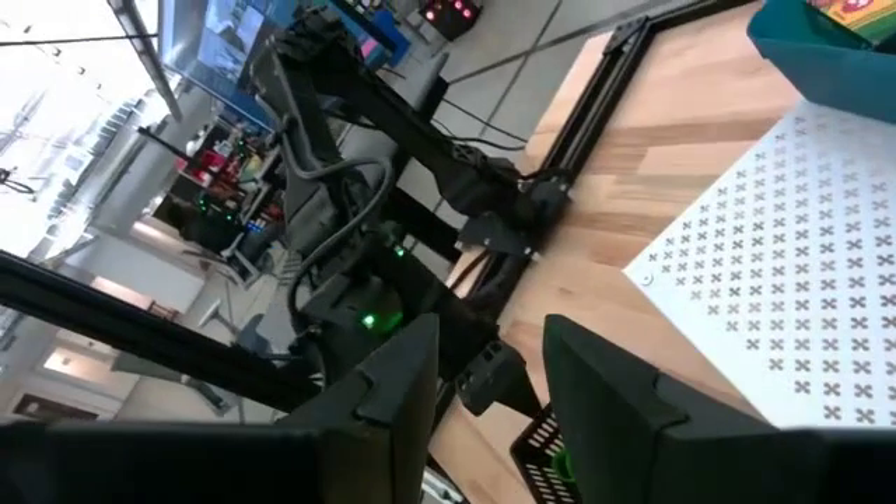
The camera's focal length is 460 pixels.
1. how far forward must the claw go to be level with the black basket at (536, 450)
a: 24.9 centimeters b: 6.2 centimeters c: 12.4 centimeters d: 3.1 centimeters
a
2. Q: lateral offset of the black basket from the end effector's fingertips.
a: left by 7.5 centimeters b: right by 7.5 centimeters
b
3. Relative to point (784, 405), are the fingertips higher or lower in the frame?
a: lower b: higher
b
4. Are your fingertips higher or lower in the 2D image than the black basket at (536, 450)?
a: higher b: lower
a
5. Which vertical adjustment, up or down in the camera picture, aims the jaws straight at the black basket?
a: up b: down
b
